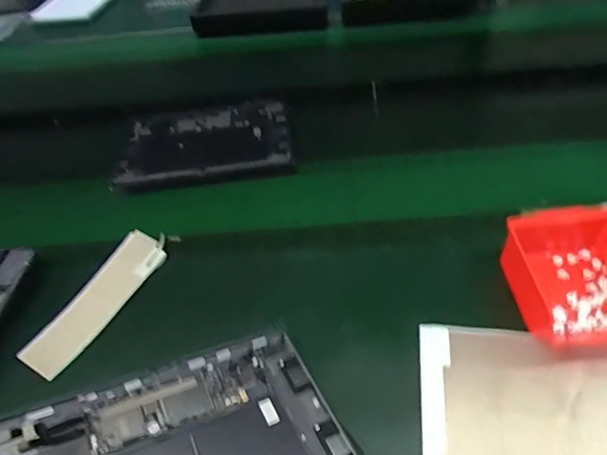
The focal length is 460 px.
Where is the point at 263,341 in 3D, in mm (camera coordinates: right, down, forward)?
(-39, 110, 451)

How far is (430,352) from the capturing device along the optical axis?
18.27 inches

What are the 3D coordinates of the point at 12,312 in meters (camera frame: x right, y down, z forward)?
(-0.316, 0.092, 0.513)

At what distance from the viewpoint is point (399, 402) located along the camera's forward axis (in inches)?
18.10

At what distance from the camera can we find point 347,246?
1.832ft

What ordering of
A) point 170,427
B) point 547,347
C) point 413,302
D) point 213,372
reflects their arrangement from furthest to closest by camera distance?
point 413,302 → point 547,347 → point 213,372 → point 170,427

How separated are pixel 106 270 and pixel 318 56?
61.6 cm

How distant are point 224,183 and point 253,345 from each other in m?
0.278

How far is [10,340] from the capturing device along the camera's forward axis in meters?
0.498

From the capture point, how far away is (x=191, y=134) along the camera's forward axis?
719 millimetres

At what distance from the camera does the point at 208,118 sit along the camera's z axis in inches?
29.70

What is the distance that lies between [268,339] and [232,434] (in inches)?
3.83

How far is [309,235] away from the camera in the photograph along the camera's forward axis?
0.557 m

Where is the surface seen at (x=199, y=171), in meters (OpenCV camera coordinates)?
(-0.145, -0.078, 0.653)

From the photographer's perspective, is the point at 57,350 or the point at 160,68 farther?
the point at 160,68

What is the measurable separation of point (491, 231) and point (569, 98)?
2.208ft

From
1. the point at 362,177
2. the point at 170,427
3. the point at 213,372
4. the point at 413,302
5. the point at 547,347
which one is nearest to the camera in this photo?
the point at 170,427

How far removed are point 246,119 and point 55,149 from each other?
35.9 centimetres

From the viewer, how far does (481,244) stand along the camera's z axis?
55.1cm

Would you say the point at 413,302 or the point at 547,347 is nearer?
the point at 547,347

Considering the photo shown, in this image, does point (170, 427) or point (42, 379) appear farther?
point (42, 379)

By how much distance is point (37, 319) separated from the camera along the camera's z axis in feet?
1.702

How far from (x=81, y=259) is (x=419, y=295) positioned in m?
0.408
